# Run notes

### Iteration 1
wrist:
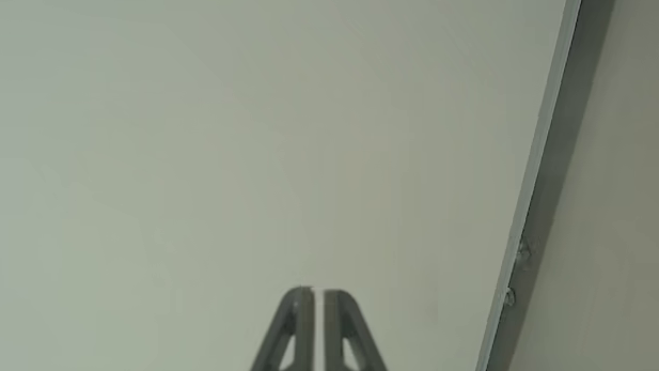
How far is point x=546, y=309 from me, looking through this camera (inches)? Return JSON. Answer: {"value_in": 35.2}
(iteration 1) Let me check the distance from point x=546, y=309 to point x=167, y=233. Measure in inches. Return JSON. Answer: {"value_in": 25.3}

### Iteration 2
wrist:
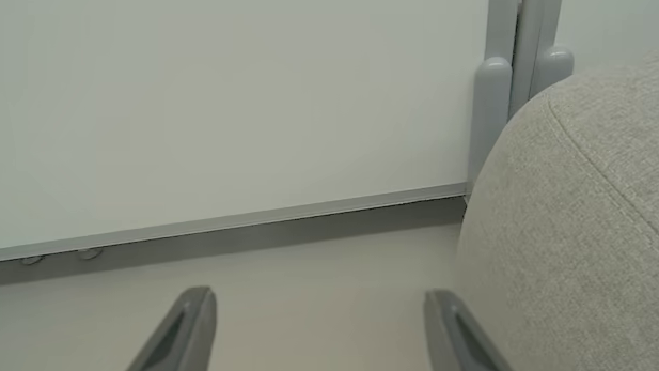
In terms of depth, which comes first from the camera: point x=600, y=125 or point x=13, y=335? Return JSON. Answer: {"value": "point x=600, y=125"}
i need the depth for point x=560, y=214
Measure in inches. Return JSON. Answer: {"value_in": 10.9}
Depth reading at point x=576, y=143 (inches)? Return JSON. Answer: {"value_in": 11.7}

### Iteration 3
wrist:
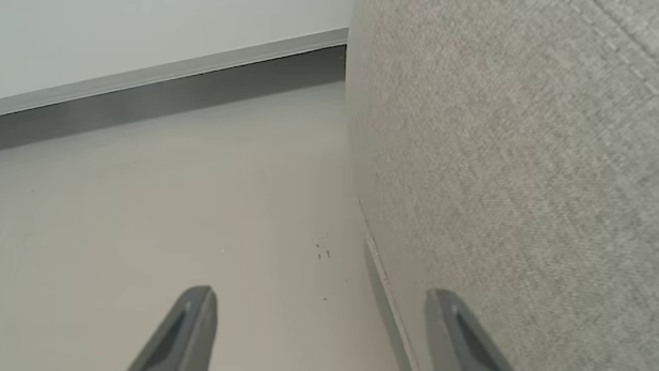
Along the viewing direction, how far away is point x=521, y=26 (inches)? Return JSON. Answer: {"value_in": 7.3}
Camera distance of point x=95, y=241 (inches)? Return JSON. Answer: {"value_in": 22.3}
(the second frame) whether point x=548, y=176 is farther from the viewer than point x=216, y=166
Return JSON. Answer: {"value": false}

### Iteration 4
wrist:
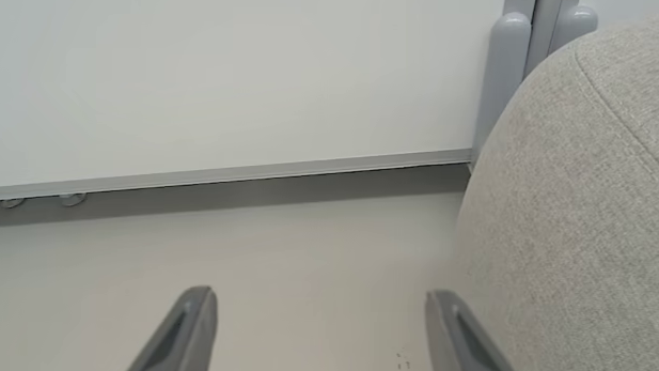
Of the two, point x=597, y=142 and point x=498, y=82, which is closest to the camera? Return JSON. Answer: {"value": "point x=597, y=142"}
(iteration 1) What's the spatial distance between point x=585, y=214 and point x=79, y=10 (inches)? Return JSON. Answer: {"value_in": 29.0}
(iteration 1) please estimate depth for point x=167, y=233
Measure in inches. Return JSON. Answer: {"value_in": 29.4}
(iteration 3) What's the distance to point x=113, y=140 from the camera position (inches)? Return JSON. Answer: {"value_in": 27.1}
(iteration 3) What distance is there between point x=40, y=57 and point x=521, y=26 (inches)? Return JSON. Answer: {"value_in": 22.8}
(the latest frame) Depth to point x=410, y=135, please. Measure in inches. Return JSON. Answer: {"value_in": 26.5}
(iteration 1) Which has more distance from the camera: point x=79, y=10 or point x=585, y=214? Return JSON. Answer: {"value": "point x=585, y=214"}
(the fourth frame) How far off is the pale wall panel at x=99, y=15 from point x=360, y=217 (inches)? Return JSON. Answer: {"value_in": 15.1}
